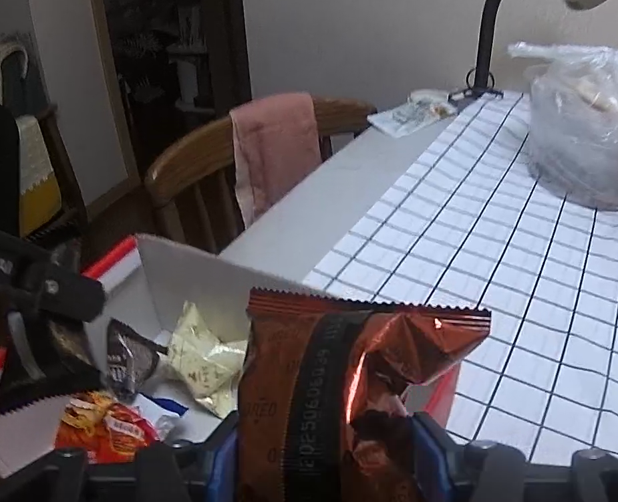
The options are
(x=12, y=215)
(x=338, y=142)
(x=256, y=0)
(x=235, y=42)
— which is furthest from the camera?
(x=235, y=42)

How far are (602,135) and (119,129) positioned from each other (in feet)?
6.643

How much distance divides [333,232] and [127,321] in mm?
256

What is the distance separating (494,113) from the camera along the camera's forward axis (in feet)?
2.599

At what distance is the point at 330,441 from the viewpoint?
0.104m

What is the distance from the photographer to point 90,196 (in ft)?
6.653

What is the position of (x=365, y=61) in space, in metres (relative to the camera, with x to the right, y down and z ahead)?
(0.123, -0.435, 1.079)

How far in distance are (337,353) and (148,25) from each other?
3.727m

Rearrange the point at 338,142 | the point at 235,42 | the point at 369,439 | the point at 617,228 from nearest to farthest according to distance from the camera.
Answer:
1. the point at 369,439
2. the point at 617,228
3. the point at 338,142
4. the point at 235,42

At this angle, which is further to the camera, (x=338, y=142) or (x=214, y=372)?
(x=338, y=142)

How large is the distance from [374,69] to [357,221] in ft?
2.051

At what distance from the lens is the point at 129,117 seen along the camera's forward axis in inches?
122.65

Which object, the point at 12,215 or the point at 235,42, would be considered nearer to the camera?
the point at 12,215

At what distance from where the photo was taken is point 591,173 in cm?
57.5

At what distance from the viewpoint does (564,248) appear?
0.526 meters

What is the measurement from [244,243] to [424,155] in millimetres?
302

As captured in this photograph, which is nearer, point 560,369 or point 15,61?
point 560,369

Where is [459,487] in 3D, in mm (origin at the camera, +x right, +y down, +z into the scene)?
(29, 45, 86)

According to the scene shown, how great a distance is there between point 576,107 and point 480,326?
0.574m

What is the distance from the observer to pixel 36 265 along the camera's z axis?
13.2 cm

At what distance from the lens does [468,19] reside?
90.8 centimetres

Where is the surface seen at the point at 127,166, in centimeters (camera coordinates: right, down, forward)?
(-84.7, -40.9, 220.2)

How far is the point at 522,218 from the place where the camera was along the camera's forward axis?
57.6 cm
